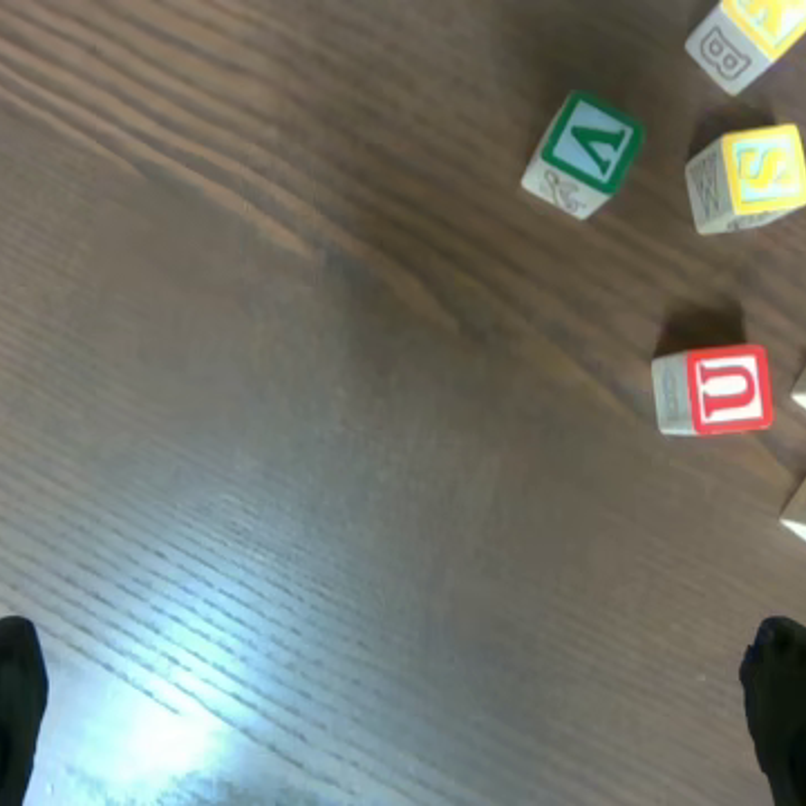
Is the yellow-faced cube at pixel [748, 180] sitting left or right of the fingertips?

right

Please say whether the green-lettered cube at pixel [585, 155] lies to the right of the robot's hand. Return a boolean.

true

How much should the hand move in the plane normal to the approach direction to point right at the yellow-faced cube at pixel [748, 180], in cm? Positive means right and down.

13.1, -3.0

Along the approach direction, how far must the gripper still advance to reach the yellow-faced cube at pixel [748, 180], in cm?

20.1

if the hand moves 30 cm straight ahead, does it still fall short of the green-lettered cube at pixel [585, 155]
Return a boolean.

false

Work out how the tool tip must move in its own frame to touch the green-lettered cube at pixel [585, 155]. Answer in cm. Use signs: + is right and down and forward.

7.1, -3.8, 20.2

